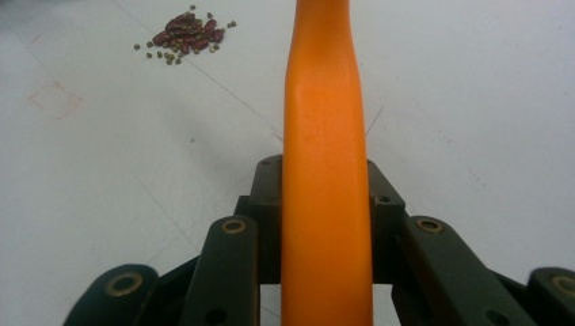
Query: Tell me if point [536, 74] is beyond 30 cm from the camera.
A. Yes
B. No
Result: B.
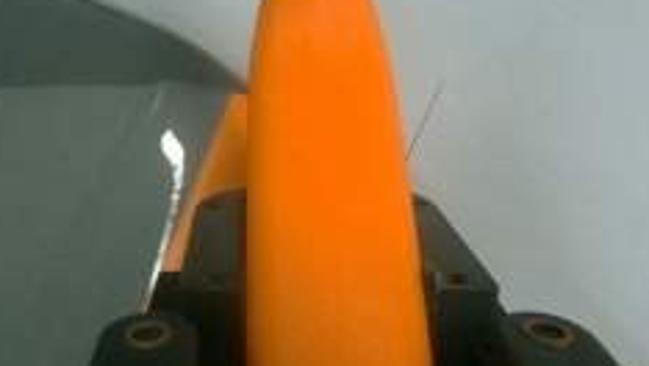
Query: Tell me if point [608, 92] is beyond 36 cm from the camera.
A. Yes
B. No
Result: B.
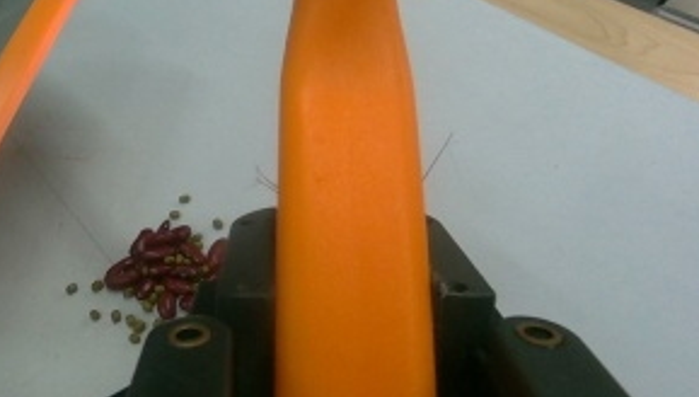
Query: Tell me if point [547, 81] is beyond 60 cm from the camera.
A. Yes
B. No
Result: B.
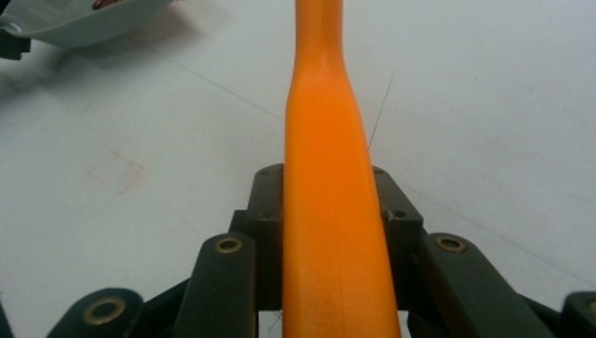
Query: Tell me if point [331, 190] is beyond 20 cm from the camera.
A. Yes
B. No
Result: B.
